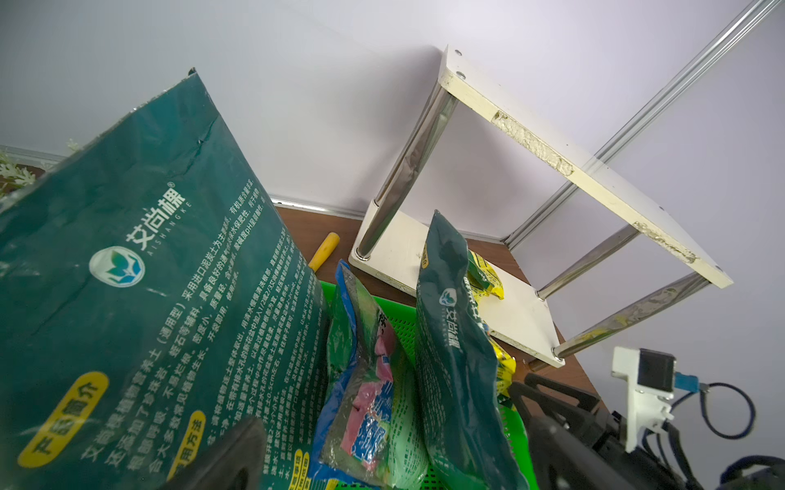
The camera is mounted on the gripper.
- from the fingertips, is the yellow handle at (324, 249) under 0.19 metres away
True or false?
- False
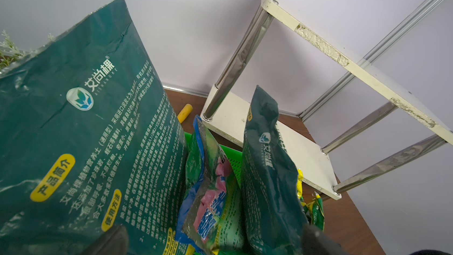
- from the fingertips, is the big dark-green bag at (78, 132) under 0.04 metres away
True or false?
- False
